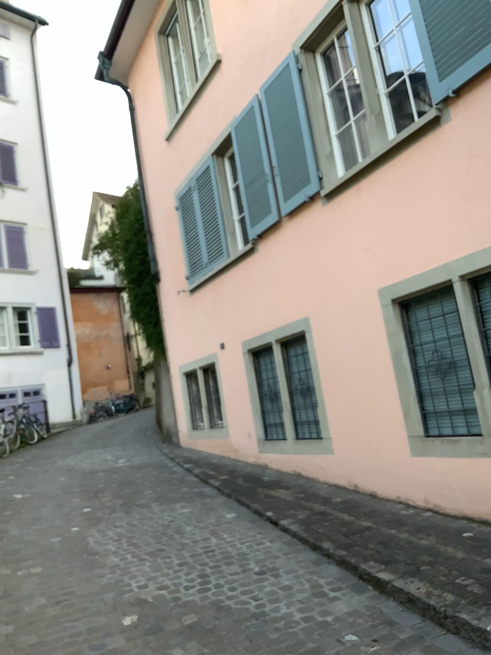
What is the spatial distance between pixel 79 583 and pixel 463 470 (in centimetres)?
283

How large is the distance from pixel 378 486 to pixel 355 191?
2.62 meters

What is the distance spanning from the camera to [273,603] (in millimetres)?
3234

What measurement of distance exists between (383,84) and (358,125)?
417mm

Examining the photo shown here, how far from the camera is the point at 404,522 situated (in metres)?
4.05

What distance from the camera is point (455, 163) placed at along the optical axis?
388cm

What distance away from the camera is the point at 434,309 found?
4.31m

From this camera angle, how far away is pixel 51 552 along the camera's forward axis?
4.38 meters

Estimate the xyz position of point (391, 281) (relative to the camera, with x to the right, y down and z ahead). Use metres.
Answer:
(1.18, -0.36, 4.50)

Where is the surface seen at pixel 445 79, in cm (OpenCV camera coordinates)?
(139, -172, 386)

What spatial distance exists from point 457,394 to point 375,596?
5.37 feet

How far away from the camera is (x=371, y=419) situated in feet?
16.2

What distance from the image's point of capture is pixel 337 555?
3.74 m

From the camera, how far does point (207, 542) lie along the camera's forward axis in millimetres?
4332

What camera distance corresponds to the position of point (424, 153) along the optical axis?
4141 millimetres

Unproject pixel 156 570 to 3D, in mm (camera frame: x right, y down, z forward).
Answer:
(-634, 1715, 3865)

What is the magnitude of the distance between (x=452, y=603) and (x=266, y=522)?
6.80ft

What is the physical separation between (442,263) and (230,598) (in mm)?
2713
